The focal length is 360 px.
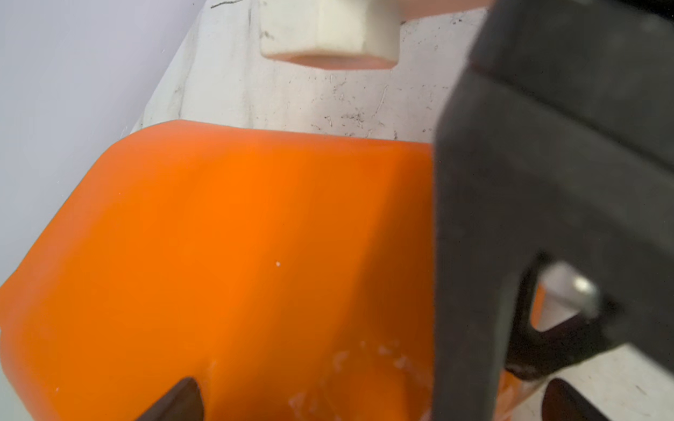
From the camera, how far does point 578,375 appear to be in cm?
12.6

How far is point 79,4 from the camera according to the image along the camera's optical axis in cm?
39.2

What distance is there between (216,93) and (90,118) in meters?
0.154

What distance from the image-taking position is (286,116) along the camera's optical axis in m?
0.283

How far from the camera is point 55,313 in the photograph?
146mm

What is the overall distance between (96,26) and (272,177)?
1.288 feet

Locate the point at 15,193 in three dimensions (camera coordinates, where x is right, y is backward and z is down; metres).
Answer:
(-0.297, -0.375, -0.016)

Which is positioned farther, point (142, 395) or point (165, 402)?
point (142, 395)

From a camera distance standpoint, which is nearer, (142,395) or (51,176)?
(142,395)

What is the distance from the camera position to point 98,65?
1.341 feet

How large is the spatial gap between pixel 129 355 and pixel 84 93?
0.374 metres

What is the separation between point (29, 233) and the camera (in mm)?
387

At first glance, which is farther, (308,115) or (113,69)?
(113,69)

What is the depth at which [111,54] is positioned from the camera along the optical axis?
0.416 meters

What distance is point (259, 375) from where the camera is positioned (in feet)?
0.337

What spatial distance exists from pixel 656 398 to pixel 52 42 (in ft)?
1.676

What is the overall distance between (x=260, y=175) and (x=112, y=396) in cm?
7.8

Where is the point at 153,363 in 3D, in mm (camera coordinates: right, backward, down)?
(-55, -120, 43)

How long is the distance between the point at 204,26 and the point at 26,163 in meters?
0.219

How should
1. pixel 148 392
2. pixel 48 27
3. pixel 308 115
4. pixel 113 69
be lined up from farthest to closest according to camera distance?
pixel 113 69 → pixel 48 27 → pixel 308 115 → pixel 148 392

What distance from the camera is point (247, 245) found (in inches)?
4.83

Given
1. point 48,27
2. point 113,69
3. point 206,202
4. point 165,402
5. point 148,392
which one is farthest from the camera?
point 113,69

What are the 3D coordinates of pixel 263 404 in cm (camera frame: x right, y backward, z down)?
(-1.8, -10.0, 4.7)
